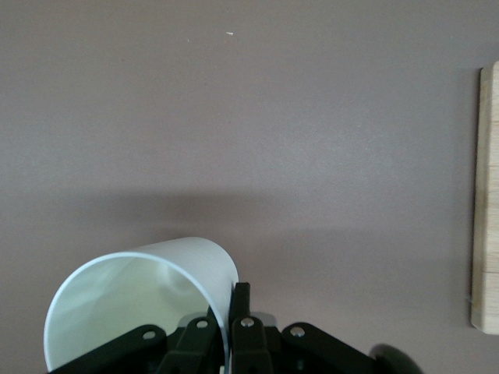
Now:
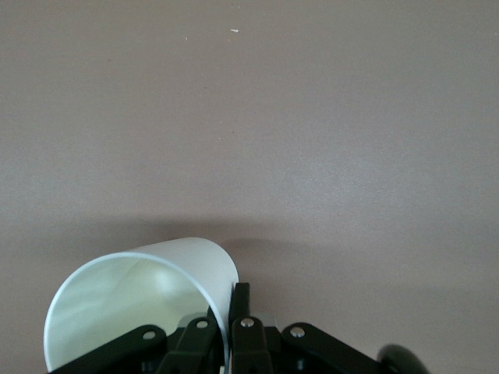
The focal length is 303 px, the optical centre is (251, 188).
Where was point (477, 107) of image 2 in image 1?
[432, 101]
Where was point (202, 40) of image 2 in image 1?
[202, 42]
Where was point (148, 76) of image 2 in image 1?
[157, 74]
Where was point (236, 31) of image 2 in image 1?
[231, 34]
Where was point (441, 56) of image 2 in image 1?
[405, 56]
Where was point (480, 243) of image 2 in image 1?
[429, 212]
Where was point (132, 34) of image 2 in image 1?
[141, 36]
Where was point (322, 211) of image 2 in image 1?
[303, 187]
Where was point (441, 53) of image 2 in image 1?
[405, 53]
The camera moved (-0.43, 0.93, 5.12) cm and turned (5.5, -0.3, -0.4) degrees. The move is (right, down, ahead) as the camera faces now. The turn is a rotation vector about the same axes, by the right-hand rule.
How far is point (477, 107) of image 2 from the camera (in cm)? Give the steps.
Same point in image 1: (432, 101)
Lens distortion: small
Corrected for the turn = (432, 101) rotated by (-5.5, 0.3, 0.4) degrees = (431, 133)
Shift in x = 431 − 477 = -46 px
Pixels from centre = 431 − 251 = 180 px
Depth = (focal length × move right − pixels from centre × move ahead) / shift = (303 × (-0.43) − 180 × 5.12) / (-46) = (-130.29 − 921.6) / (-46) = -1051.89 / (-46) = 22.9 cm
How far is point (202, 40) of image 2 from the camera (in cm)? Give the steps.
Same point in image 1: (202, 42)
Lens distortion: small
Corrected for the turn = (202, 42) rotated by (-5.5, 0.3, 0.4) degrees = (206, 76)
Shift in y = 76 − 40 = 36 px
Pixels from centre = 76 − 188 = -112 px
Depth = (focal length × move down − pixels from centre × move ahead) / shift = (303 × 0.93 − (-112) × 5.12) / 36 = (281.79 − (-573.44)) / 36 = 855.23 / 36 = 23.8 cm
